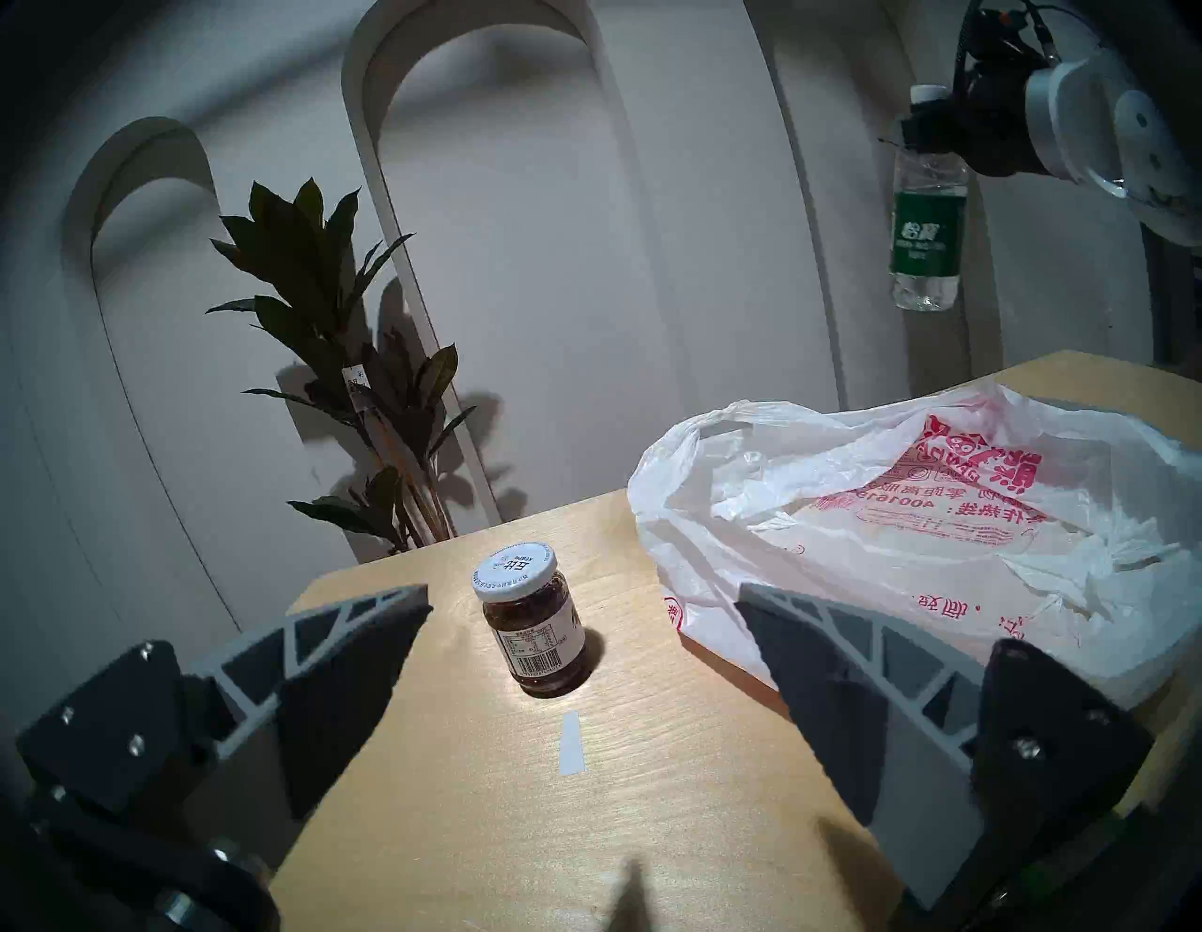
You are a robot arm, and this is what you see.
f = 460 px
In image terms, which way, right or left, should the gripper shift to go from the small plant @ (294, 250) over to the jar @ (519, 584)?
right
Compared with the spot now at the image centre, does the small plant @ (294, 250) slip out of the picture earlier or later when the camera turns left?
later
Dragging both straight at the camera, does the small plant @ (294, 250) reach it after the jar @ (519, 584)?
yes
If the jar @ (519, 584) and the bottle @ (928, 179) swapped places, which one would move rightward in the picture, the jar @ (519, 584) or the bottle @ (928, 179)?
the jar
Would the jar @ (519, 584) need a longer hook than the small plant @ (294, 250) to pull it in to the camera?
no
